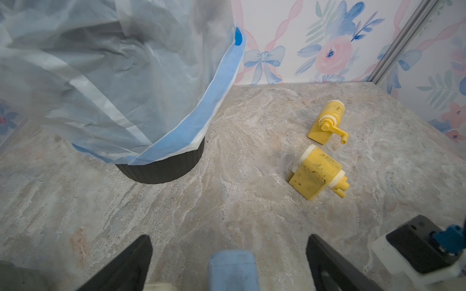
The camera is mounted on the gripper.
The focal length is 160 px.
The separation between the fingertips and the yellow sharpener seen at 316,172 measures 22.9 centimeters.
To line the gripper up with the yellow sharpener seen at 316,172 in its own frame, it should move 14.5 centimeters to the right and 6.9 centimeters down.
